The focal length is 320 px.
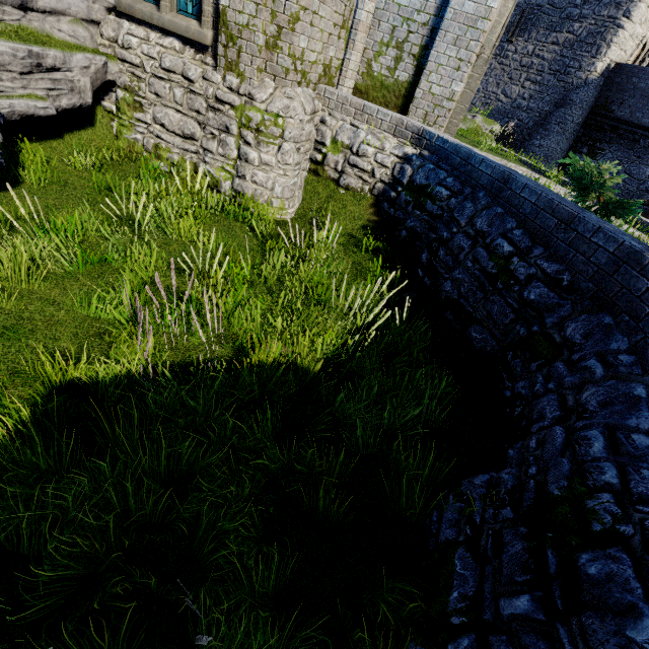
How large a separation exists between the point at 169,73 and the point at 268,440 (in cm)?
796

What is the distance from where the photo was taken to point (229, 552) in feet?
8.28

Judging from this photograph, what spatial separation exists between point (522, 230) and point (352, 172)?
411 cm

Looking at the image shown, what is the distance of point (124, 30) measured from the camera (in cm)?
694

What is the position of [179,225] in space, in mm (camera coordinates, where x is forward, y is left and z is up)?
(5727, 2550, 1745)

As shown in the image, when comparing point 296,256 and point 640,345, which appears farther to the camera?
point 296,256

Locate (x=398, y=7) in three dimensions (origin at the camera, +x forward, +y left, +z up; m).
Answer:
(7.56, -1.71, 7.39)

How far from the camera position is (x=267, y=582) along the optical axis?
2494mm

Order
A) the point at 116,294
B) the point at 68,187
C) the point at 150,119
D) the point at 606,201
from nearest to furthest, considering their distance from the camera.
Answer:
1. the point at 116,294
2. the point at 606,201
3. the point at 68,187
4. the point at 150,119

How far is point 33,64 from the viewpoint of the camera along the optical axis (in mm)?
5691

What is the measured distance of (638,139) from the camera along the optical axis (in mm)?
20250

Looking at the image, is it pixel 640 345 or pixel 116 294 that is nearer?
pixel 640 345

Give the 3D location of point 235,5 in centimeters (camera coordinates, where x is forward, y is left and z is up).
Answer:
(602, 164, 591)

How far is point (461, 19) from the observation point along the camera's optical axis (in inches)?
281

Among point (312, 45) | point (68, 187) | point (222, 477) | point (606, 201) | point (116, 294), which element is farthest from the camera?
point (312, 45)

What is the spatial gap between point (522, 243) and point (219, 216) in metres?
5.78

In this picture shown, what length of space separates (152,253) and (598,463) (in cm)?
581

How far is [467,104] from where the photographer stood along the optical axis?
1159 centimetres

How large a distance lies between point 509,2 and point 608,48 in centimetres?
1923

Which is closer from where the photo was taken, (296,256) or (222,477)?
(222,477)

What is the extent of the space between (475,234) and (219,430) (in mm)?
4898

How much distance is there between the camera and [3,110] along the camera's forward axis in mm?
5512

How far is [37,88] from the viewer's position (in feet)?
19.4
